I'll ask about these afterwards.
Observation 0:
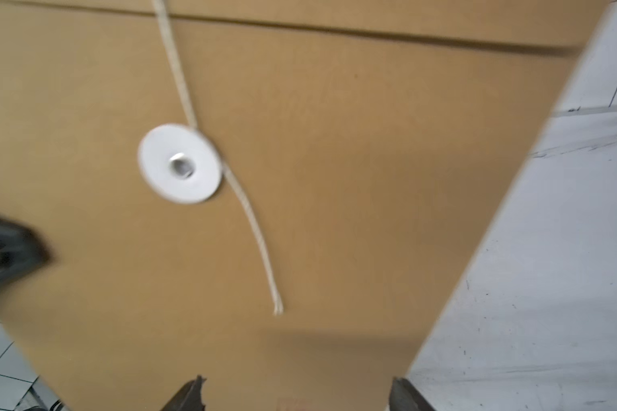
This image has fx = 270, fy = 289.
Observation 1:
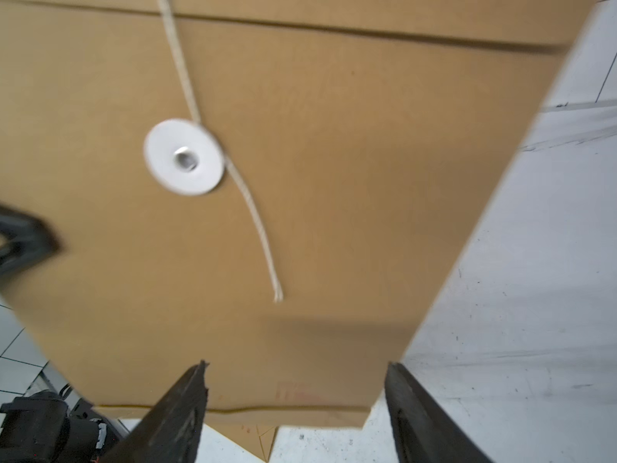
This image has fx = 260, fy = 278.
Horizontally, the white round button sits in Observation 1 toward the left.
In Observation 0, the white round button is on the left.
